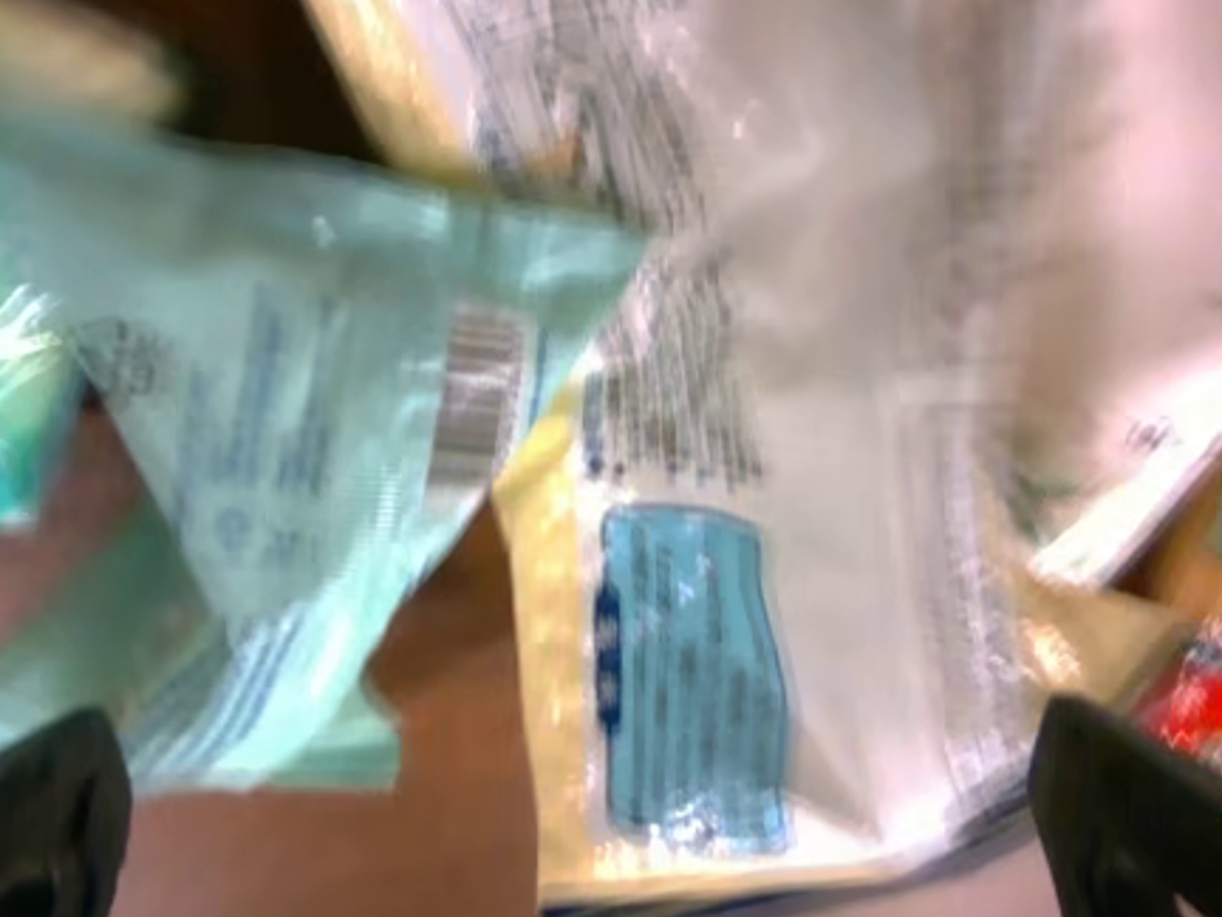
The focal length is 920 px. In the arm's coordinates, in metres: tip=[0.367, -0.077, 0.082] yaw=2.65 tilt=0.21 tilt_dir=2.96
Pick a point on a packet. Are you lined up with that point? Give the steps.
Packet: pixel (329, 318)
Where the gripper would land: (486, 421)
Gap right in the image ~ -0.023 m
Gap up in the image ~ 0.035 m
Image right, in the arm's axes = (cos(yaw), sin(yaw)) = (cos(2.65), sin(2.65)) = (-0.882, 0.472)
Image up, in the arm's axes = (-sin(yaw), cos(yaw)) = (-0.472, -0.882)
Move = gap right * image right + gap up * image up = -0.023 * (-0.882, 0.472) + 0.035 * (-0.472, -0.882) = (0.004, -0.042) m
Goal = tip + move = (0.367, -0.077) + (0.004, -0.042) = (0.371, -0.119) m
Distance to move = sqrt(0.004**2 + (-0.042)**2) = 0.042 m
Lined up (within 0.02 m)? 0.042 >= 0.02, so no
